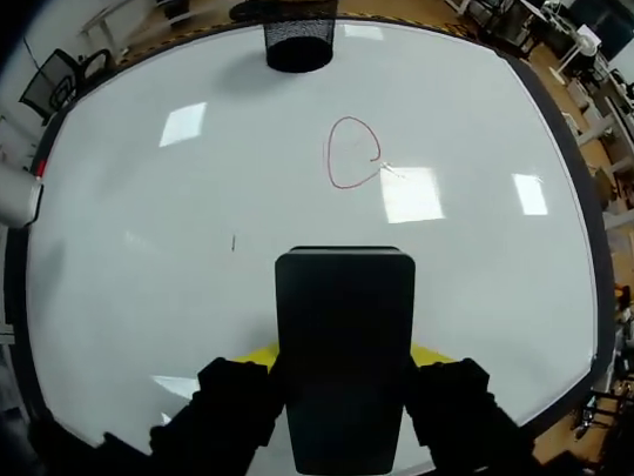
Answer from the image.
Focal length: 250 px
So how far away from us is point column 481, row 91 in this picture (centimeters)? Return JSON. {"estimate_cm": 24.3}
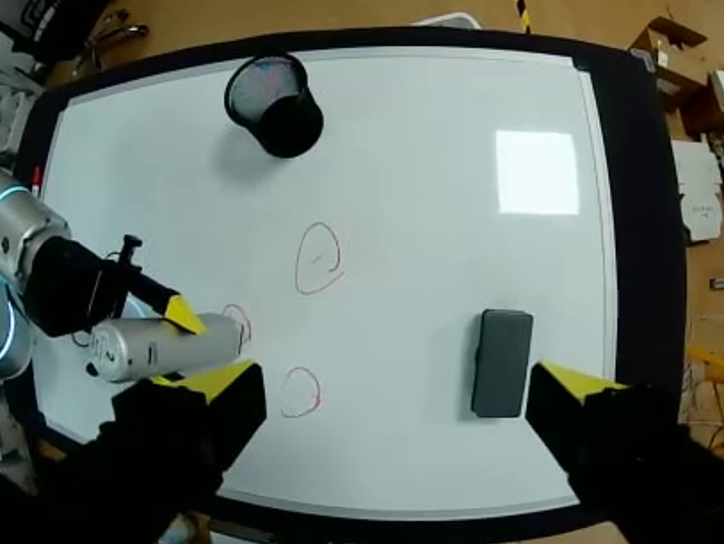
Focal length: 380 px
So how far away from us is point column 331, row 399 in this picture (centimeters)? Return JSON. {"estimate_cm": 40.1}
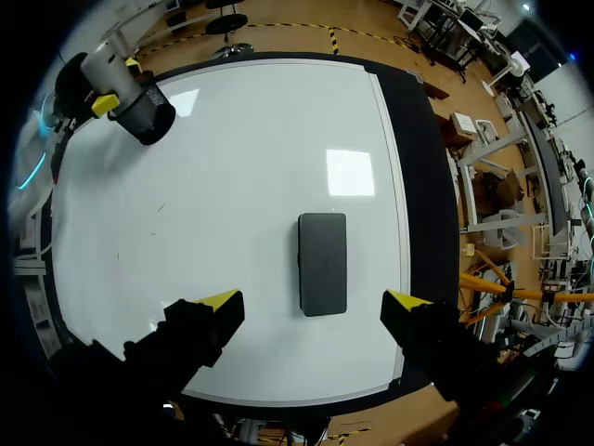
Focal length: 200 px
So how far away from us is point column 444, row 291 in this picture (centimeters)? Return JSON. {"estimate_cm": 25.1}
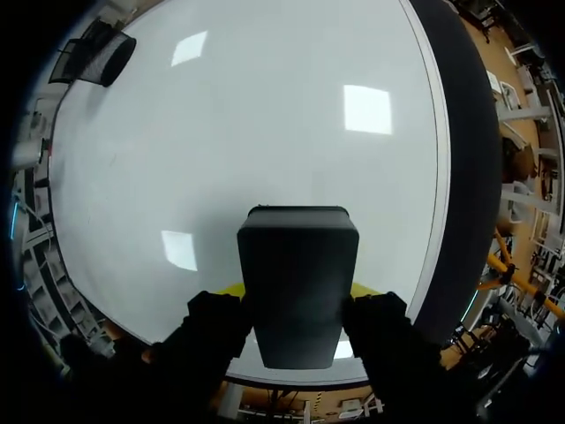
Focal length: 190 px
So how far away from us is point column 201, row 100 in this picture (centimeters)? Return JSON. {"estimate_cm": 11.6}
